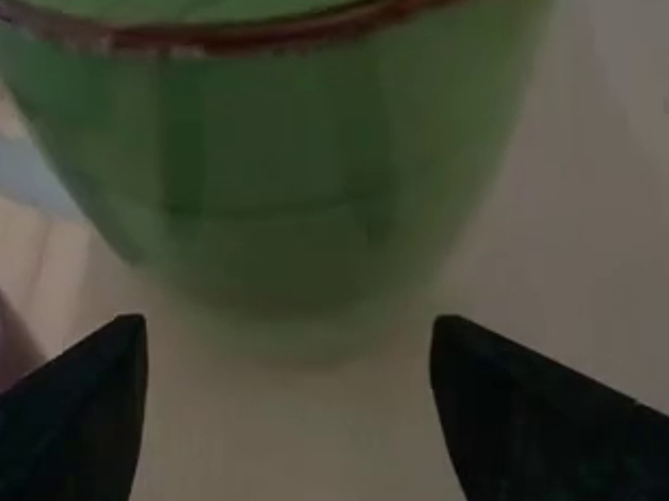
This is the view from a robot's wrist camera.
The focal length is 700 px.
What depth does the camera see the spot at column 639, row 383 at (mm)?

154 mm

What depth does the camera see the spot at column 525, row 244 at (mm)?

175 mm

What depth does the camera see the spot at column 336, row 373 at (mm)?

155 mm

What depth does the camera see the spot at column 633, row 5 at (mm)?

225 mm

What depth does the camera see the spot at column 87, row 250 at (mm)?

350 mm

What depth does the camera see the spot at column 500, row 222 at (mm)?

179 mm

